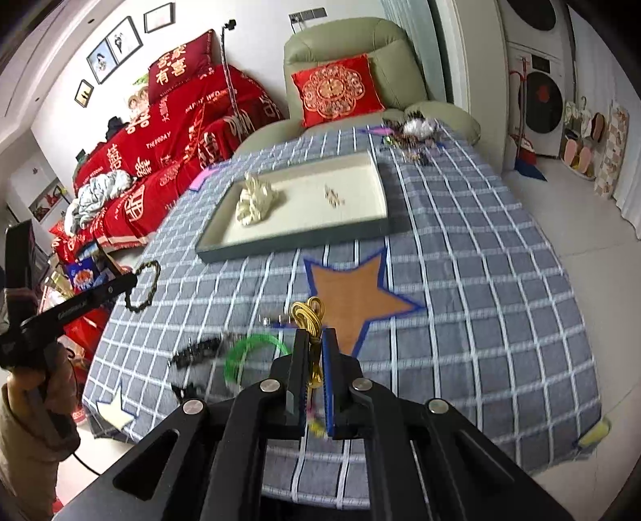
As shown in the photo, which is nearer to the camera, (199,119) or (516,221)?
(516,221)

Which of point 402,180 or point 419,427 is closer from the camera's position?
point 419,427

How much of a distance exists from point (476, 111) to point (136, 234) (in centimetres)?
225.0

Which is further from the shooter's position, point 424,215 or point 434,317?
point 424,215

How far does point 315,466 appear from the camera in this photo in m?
0.158

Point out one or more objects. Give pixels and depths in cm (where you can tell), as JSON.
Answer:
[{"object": "small hair clip", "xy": [334, 197], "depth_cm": 40.0}, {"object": "yellow coiled band", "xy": [308, 313]}, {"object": "green ring", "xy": [248, 347]}, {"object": "cream-lined tray", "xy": [295, 243], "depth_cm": 33.0}]

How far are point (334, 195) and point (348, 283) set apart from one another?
18.0cm

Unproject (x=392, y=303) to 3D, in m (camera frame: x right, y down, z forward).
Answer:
(0.075, 0.044, 0.250)

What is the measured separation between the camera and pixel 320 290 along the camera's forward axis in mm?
285

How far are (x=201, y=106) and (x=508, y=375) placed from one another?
197.8cm

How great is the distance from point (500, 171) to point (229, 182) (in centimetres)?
152.0

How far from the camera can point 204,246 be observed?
14.73 inches

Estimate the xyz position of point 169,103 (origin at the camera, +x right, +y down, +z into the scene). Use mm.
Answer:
(-1133, -1227, 1354)

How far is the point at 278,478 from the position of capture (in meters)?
0.153

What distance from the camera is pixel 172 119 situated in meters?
1.419

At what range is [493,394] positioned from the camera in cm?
15.6

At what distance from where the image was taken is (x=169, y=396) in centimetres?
23.1

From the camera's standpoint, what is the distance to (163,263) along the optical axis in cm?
42.0
